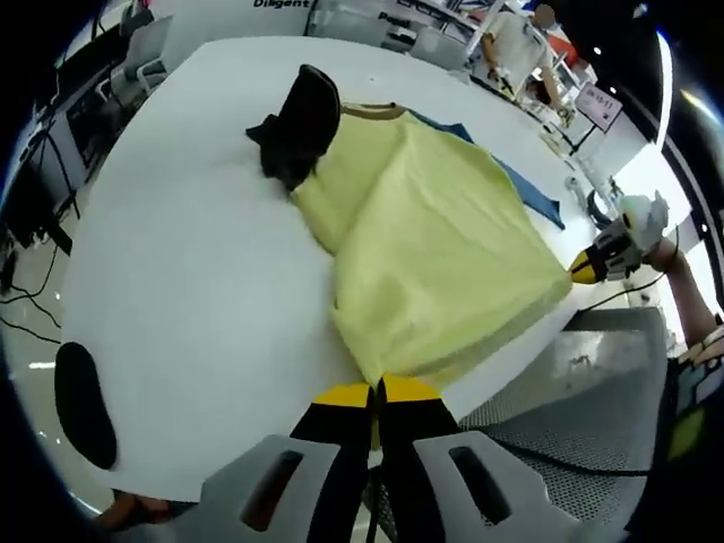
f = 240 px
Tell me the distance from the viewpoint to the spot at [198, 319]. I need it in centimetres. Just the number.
13.5

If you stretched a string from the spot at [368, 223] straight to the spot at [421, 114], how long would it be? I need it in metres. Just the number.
0.335

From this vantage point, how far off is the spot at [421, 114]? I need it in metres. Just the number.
0.382

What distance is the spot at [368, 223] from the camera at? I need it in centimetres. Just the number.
19.6

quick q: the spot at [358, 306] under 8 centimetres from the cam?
No.

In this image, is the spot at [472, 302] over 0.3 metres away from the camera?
No.

